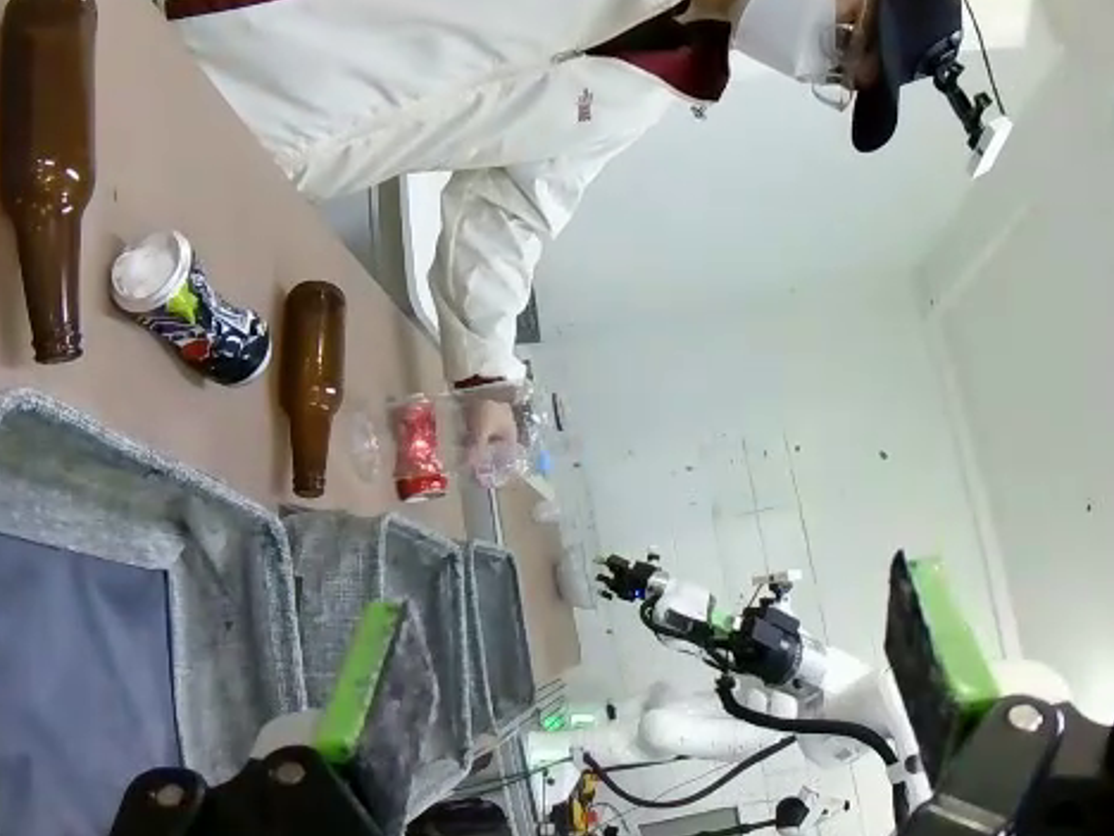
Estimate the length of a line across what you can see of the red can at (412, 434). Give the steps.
True span ≈ 12.2 cm
Edges: (407, 400), (423, 498)
Span in pixels = sqrt((423 - 407)^2 + (498 - 400)^2) = 99 px
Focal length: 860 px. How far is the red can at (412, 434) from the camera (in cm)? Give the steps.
Distance from the camera = focal length * true span / span in pixels = 860 * 12.2 / 99 = 106.0 cm
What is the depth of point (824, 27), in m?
0.77
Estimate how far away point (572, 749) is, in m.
2.08
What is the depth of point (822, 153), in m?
3.12
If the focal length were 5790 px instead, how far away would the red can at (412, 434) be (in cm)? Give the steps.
Distance from the camera = focal length * true span / span in pixels = 5790 * 12.2 / 99 = 713.5 cm
